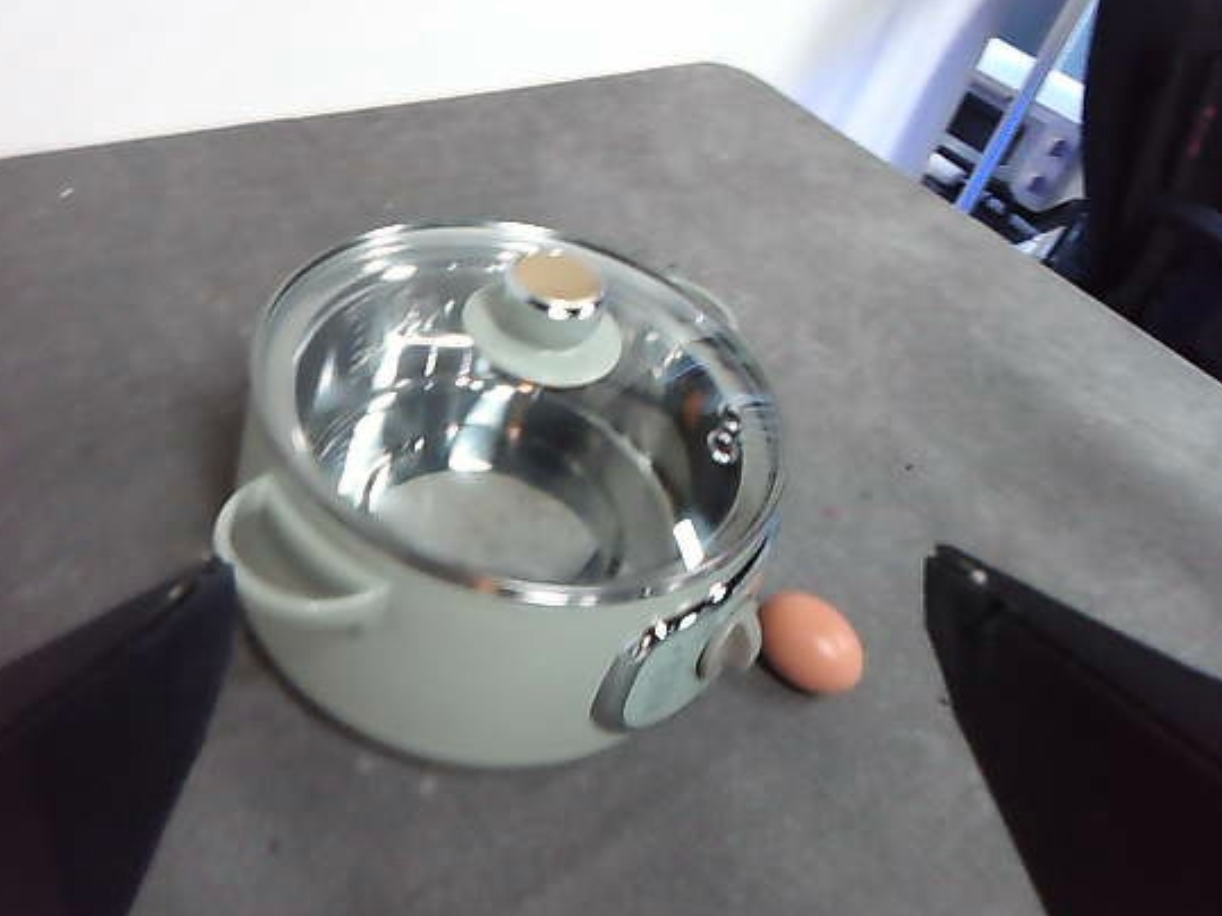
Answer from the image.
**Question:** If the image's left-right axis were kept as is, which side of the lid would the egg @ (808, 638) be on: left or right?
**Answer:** Right.

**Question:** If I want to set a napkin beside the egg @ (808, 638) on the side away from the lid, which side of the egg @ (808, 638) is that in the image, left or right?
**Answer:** Right.

